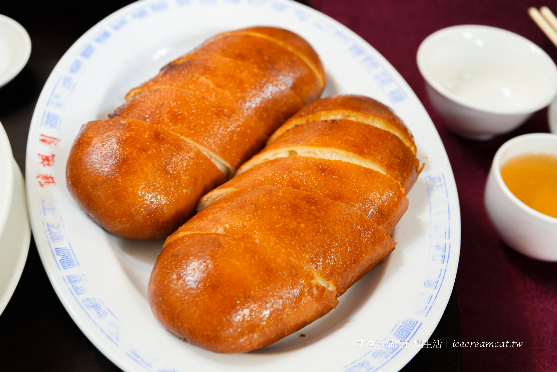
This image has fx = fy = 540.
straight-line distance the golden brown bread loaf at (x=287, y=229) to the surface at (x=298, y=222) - 10 mm
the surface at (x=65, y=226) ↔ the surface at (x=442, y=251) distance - 271 mm
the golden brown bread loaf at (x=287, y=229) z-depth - 349 mm
